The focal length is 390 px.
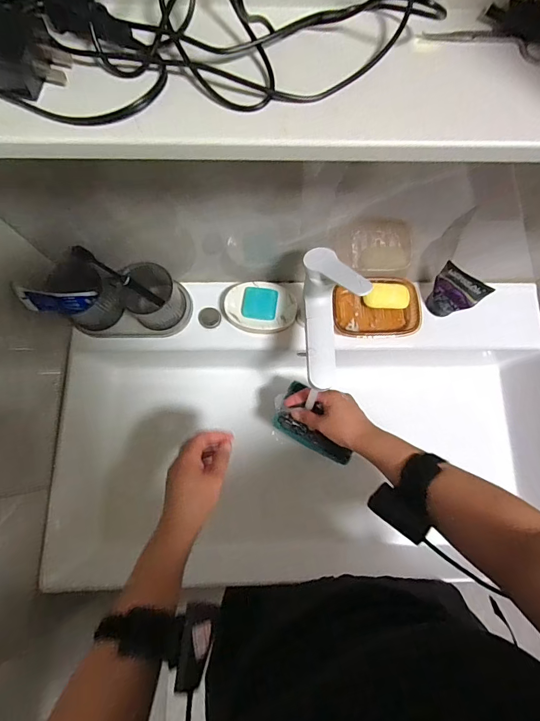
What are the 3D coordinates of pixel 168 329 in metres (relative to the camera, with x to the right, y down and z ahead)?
(-0.169, -0.052, 0.666)

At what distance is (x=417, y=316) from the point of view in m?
0.64

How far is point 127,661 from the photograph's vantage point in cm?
36.3

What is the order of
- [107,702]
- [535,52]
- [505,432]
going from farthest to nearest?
[505,432]
[107,702]
[535,52]

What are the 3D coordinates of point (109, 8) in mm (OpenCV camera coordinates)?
(-94, -206, 227)

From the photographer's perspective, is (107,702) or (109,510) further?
(109,510)

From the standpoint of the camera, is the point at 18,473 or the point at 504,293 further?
the point at 504,293

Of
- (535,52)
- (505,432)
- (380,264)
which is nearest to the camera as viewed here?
(535,52)

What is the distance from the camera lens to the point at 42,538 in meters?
0.60

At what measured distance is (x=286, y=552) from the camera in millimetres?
727

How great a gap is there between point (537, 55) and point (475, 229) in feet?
2.07

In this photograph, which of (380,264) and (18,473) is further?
(380,264)

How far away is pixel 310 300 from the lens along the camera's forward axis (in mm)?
546

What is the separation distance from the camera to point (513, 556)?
360 mm

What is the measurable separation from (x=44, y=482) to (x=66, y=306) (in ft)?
0.86

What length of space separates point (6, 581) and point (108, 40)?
60.6cm

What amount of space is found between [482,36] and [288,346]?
0.47 metres

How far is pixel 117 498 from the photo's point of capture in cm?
70.4

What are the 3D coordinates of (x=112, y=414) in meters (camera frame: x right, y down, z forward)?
(-0.277, 0.095, 0.711)

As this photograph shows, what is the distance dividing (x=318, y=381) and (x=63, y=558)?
1.566 ft

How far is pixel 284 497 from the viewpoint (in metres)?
0.74

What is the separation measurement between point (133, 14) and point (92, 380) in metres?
0.56

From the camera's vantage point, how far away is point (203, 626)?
392 millimetres
